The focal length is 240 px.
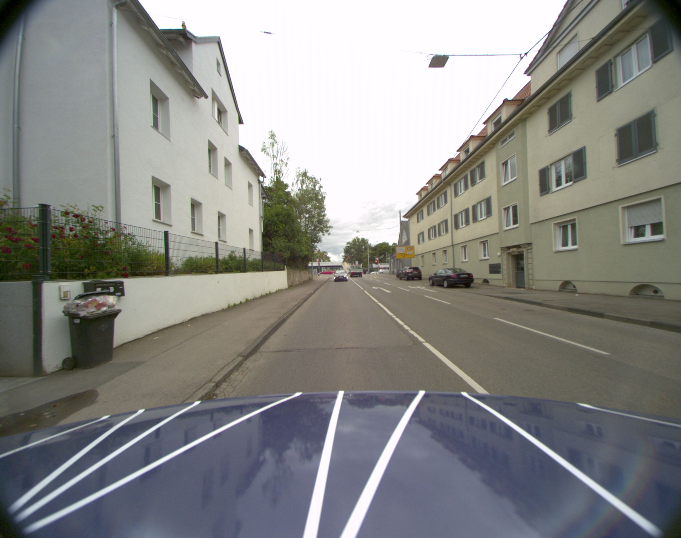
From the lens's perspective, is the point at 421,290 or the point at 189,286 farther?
the point at 421,290

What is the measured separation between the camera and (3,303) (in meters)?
3.42

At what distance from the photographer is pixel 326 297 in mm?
13679

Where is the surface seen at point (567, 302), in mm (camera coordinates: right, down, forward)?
(9265, 1279, 9822)

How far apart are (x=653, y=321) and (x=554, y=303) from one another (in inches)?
137

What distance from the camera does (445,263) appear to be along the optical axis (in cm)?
2490

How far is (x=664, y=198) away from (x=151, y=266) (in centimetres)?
1581

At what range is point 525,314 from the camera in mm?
8653

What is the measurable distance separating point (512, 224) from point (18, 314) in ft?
61.9

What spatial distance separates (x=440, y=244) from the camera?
25.4m

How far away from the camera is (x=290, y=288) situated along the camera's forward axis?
19.5 metres

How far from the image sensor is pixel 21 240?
4.21m

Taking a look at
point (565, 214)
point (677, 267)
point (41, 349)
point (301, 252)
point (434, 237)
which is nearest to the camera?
point (41, 349)

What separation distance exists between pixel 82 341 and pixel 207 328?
2.98 meters

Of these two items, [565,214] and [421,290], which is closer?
[565,214]

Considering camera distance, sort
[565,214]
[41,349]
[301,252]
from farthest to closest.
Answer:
[301,252], [565,214], [41,349]

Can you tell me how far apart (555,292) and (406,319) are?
9387mm

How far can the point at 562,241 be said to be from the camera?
11.8m

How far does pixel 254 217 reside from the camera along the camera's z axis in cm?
1586

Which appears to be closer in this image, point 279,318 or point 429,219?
point 279,318

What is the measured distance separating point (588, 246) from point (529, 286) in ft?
12.4

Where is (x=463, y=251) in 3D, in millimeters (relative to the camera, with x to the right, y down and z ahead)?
(10708, -1742, 21115)

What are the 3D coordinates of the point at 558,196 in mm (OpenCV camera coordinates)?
(10477, -3606, 11537)
